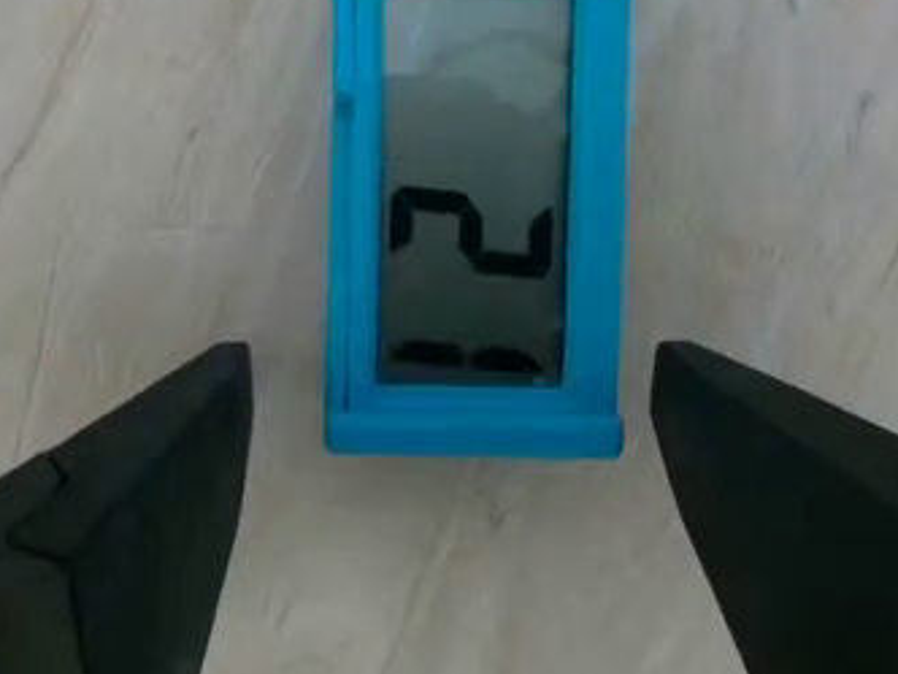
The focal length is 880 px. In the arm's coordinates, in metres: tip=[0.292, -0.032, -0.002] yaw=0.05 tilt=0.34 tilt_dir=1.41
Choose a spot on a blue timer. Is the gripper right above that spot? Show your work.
Blue timer: at (482, 182)
Spot straight below the gripper: (448, 370)
Offset right in the image ~ 0.002 m
Offset up in the image ~ 0.023 m
Image right, in the arm's axes = (cos(yaw), sin(yaw)) = (cos(0.05), sin(0.05)) = (0.999, 0.050)
Image up, in the arm's axes = (-sin(yaw), cos(yaw)) = (-0.050, 0.999)
Move = offset right * image right + offset up * image up = 0.002 * (0.999, 0.050) + 0.023 * (-0.050, 0.999) = (0.001, 0.023) m
New position = tip + move = (0.292, -0.032) + (0.001, 0.023) = (0.293, -0.009) m
Distance to move = sqrt(0.001**2 + 0.023**2) = 0.023 m
Lined up (within 0.02 m)? 0.023 >= 0.02, so no
